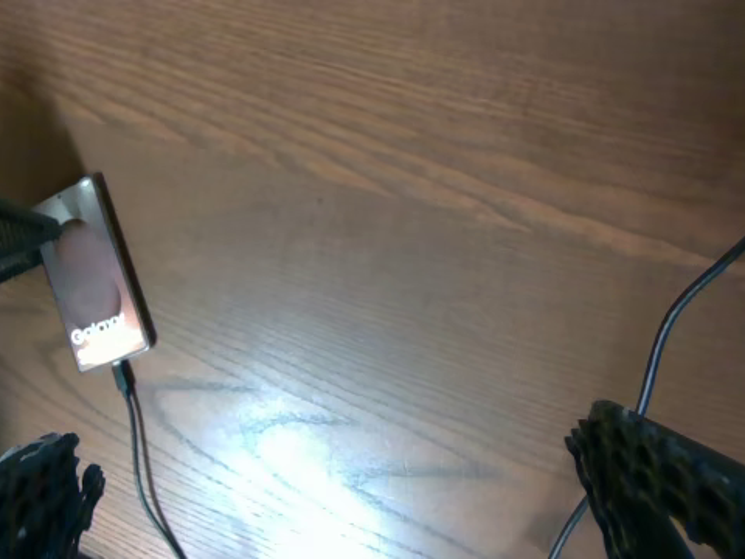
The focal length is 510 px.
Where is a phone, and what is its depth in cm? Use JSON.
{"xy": [87, 258], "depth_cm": 44.2}
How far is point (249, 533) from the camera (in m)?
0.417
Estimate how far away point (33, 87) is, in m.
0.468
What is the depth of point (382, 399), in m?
0.394
